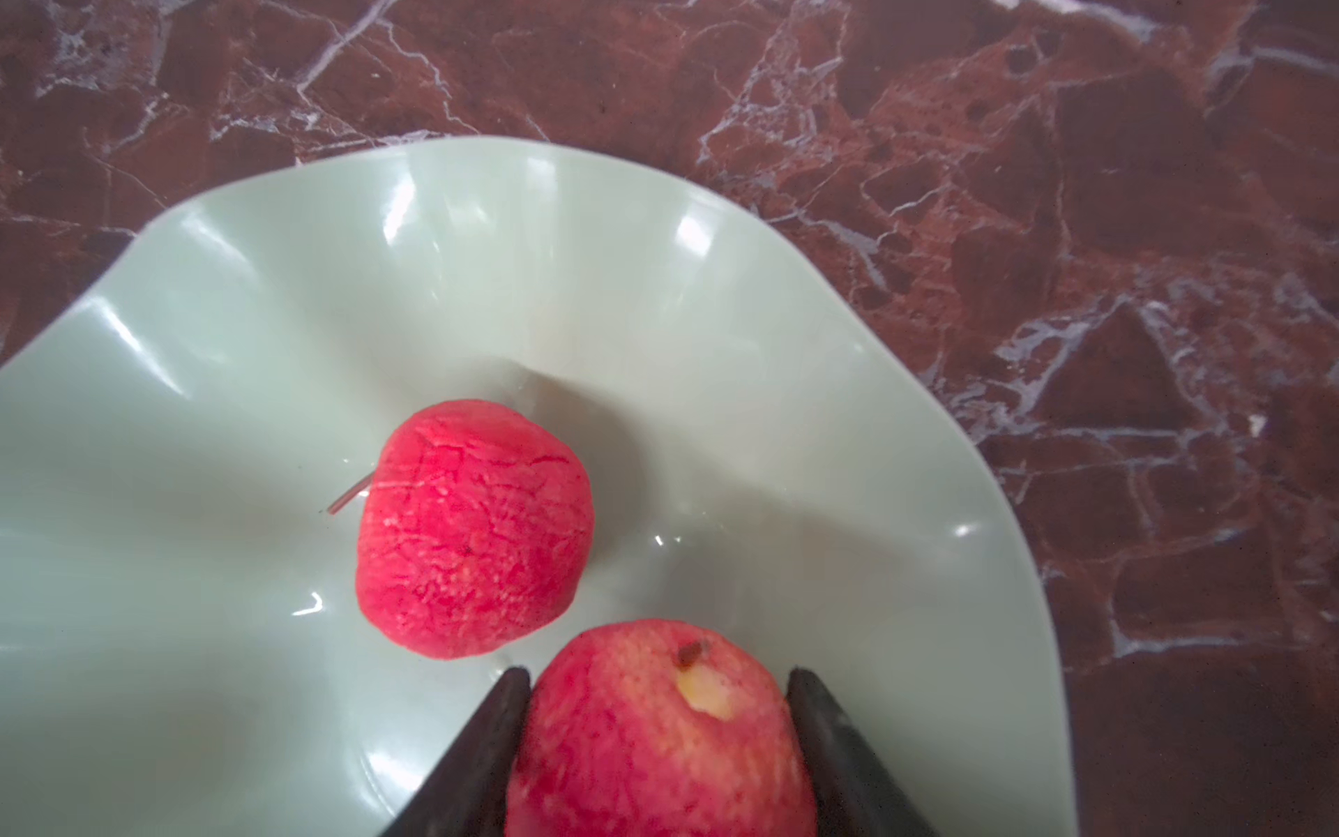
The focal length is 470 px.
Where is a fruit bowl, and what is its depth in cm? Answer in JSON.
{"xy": [217, 326], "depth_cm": 11.1}
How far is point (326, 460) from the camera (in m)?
0.134
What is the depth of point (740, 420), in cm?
10.7
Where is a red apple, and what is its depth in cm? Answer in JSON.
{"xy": [656, 747], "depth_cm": 7.1}
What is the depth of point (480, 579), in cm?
9.9
